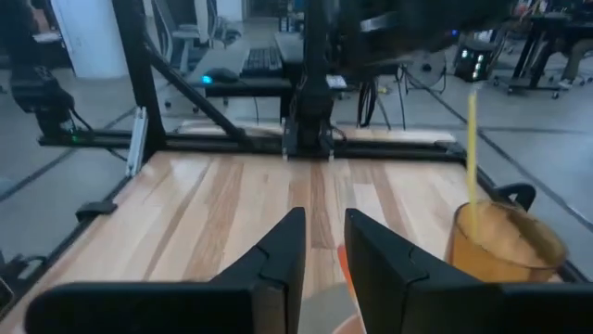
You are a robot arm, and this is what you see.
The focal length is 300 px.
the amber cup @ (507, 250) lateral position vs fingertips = right 19.6 cm
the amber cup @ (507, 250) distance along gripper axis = 15.1 cm
